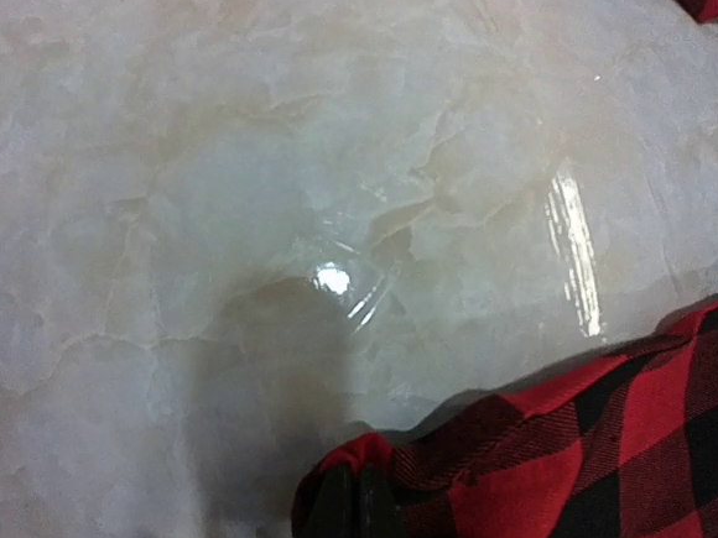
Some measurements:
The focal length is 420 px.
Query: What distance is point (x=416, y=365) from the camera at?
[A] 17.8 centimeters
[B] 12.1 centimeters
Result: B
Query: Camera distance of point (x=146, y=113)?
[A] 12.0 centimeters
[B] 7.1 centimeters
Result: A
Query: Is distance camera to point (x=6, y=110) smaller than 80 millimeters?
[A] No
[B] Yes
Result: A
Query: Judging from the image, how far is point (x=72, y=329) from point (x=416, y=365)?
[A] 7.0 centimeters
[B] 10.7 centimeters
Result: B
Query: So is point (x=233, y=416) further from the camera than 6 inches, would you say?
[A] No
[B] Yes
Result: A
